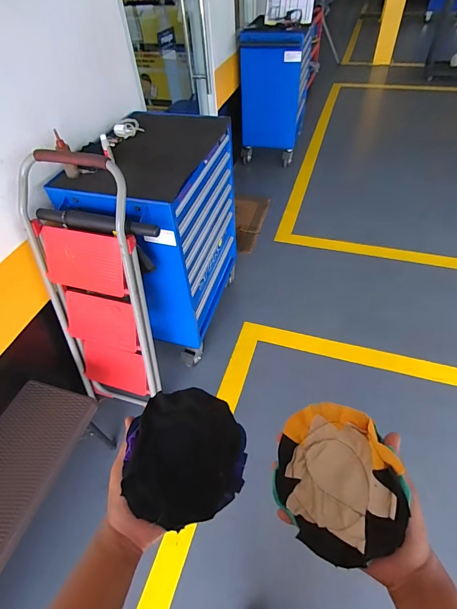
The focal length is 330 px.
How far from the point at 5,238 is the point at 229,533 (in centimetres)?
124.6

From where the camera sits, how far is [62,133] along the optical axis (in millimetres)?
1210

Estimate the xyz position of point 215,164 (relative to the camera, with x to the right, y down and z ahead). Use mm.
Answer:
(-50, -549, 1307)

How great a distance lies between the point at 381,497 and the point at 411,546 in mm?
48

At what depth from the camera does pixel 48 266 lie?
1099mm

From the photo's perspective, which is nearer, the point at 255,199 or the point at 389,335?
the point at 389,335

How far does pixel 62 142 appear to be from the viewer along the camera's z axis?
104.2 centimetres

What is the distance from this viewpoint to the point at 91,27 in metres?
1.20

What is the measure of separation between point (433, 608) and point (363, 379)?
4.586ft

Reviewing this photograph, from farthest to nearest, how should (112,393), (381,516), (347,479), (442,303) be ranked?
(442,303) > (112,393) > (347,479) > (381,516)

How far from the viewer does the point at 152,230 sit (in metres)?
0.97

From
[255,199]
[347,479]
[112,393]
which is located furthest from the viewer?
[255,199]

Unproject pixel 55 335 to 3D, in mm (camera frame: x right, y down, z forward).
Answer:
(-653, 116, 1258)

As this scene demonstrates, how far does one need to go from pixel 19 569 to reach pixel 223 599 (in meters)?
0.68

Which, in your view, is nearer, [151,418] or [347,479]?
[347,479]

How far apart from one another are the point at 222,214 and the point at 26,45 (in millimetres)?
870

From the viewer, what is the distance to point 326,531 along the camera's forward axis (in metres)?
0.37

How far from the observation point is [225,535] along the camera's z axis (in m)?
1.18

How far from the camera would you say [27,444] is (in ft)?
3.60

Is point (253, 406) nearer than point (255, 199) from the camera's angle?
Yes

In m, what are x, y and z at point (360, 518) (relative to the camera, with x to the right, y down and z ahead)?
(0.144, 0.232, 0.364)

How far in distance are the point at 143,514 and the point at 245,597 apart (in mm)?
993

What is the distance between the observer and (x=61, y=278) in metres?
1.14
